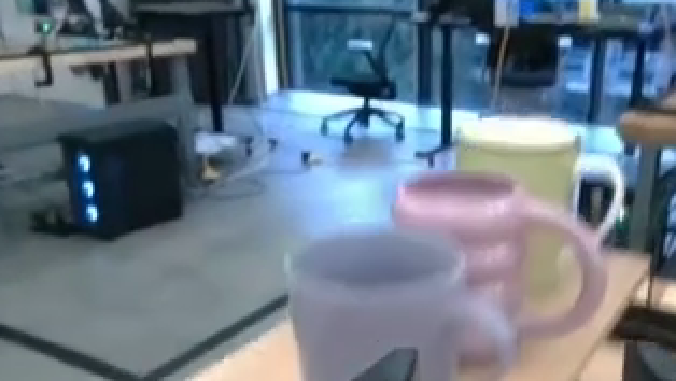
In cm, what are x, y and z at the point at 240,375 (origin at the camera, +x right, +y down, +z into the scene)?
(-5.7, 11.2, 42.6)

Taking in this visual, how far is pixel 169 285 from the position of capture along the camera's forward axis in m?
2.857

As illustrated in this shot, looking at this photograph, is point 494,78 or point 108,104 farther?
point 494,78

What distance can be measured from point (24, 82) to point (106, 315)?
4.723ft

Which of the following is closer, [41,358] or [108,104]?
[41,358]

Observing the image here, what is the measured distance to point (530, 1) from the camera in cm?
422.4

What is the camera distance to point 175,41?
12.336 ft

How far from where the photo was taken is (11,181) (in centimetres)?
344.1

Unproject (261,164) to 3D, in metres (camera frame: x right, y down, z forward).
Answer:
(-0.460, -0.153, 4.597)

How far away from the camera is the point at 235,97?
5635mm

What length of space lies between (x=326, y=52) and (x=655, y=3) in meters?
2.642

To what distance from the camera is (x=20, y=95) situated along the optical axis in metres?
3.748

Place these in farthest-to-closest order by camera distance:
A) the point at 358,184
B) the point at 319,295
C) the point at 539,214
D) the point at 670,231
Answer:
the point at 358,184
the point at 670,231
the point at 539,214
the point at 319,295

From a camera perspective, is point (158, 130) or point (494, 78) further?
point (494, 78)

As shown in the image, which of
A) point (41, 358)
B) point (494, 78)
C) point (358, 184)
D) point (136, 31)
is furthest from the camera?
point (494, 78)

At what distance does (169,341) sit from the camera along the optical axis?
241.9 cm

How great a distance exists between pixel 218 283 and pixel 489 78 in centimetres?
274.7

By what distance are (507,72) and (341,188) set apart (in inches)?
52.55

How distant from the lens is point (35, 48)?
332.2 cm

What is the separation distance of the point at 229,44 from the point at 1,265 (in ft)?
7.425

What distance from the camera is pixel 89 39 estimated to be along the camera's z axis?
3.573 metres

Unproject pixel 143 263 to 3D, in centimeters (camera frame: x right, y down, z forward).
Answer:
(-80.2, 31.7, 309.2)

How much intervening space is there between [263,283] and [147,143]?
3.304ft
